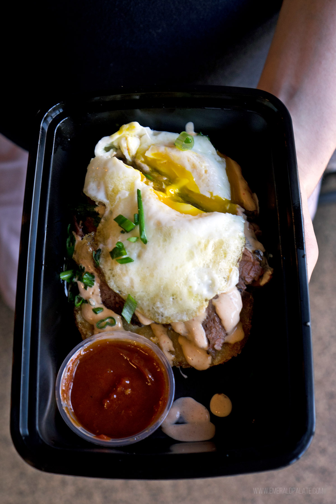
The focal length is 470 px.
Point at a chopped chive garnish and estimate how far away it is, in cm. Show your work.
Location: (141, 218)
Edge pixels: (138, 189), (145, 244)
Apparent size = √((145 - 138)² + (244 - 189)²) = 55 px
Real size ≈ 2.9 cm
Depth = focal length · real size / apparent size = 470 · 2.9 / 55 = 24.8 cm
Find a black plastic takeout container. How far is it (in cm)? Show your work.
Location: (277, 304)
Edge pixels: (159, 93), (177, 476)
Apparent size = √((177 - 159)² + (476 - 93)²) = 383 px
Real size ≈ 20.7 cm
Depth = focal length · real size / apparent size = 470 · 20.7 / 383 = 25.4 cm
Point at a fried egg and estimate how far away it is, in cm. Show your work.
Location: (170, 221)
Edge pixels: (133, 122), (195, 316)
Apparent size = √((195 - 133)² + (316 - 122)²) = 204 px
Real size ≈ 11.0 cm
Depth = focal length · real size / apparent size = 470 · 11.0 / 204 = 25.3 cm
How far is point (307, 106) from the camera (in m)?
0.287
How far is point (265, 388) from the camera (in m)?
0.254
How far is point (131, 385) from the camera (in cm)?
25.1
